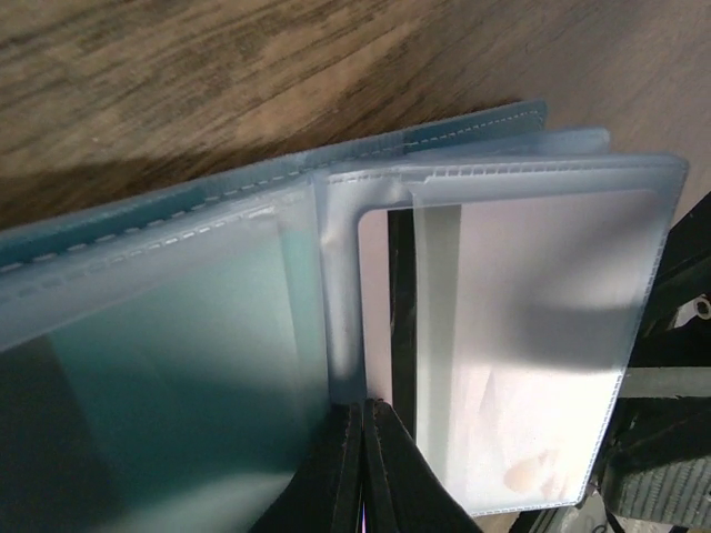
1. What's the z-distance of point <266, 23> from the camera in millimetres? No need to be exact.
roughly 61 mm
2. Measured from the camera, is point <547, 168> farther than point <558, 451>?
no
3. Where along the depth axis is point <508, 237>, counting from the camera in millimetres? No need to be exact.
roughly 80 mm
4. please estimate depth for point <206, 363>
Give it in millimetres. No need to be exact.
roughly 64 mm
5. What's the length of the vector from point <266, 23> to point <206, 363> in millimetres? No need to be exact.
roughly 50 mm
